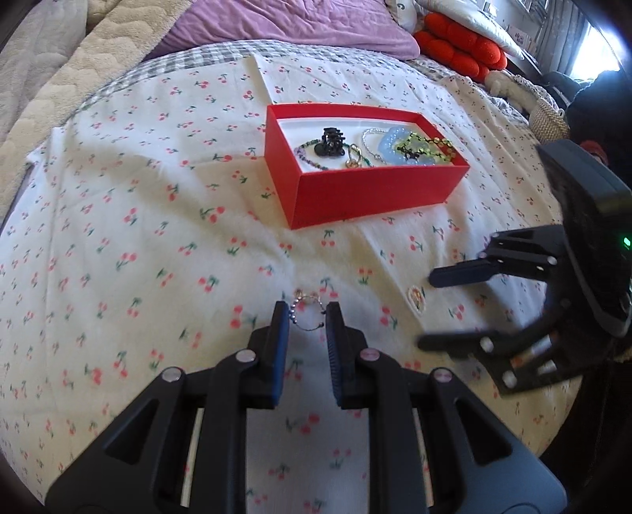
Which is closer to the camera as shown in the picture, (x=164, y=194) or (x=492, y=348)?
(x=492, y=348)

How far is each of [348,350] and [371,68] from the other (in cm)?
46.7

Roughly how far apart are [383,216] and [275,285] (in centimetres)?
11.0

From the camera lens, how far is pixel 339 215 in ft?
0.601

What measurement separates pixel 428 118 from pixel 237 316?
1.246ft

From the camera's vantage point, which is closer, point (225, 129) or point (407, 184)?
point (407, 184)

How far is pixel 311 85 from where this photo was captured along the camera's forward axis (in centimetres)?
28.9

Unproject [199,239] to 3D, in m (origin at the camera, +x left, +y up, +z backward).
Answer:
(0.074, 0.007, -0.158)

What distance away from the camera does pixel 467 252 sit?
19.0cm

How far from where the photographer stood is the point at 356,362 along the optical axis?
0.076 metres

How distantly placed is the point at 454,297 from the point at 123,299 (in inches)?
9.88

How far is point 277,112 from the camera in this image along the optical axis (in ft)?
0.596

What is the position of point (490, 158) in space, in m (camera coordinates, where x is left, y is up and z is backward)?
(-0.320, 0.157, -0.308)

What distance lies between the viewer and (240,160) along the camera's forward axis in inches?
8.23

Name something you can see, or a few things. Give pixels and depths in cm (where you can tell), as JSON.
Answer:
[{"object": "red box", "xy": [355, 189], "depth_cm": 16.4}, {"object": "cherry-print sheet", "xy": [157, 237], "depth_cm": 15.4}, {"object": "small beaded silver ring", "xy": [307, 314]}, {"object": "purple blanket", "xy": [296, 23]}]

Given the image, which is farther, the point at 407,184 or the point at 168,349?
the point at 407,184

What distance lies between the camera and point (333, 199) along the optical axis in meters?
0.166

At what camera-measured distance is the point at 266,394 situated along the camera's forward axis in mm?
67
